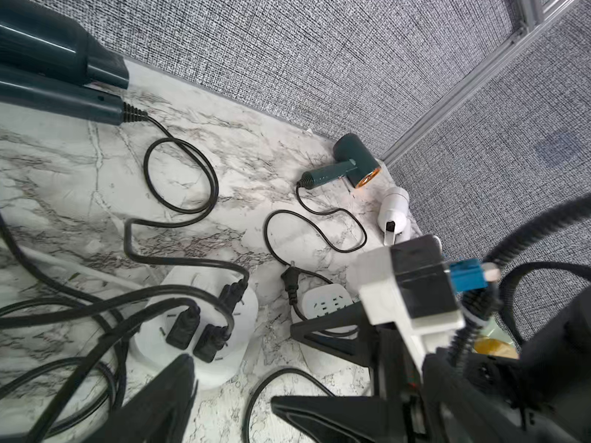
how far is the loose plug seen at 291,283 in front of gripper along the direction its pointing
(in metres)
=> 0.193 meters
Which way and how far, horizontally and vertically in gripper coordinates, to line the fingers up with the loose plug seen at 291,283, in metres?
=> 0.015 meters left, 0.121 meters down
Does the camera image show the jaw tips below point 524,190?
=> yes
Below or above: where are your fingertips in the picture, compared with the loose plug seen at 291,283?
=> below
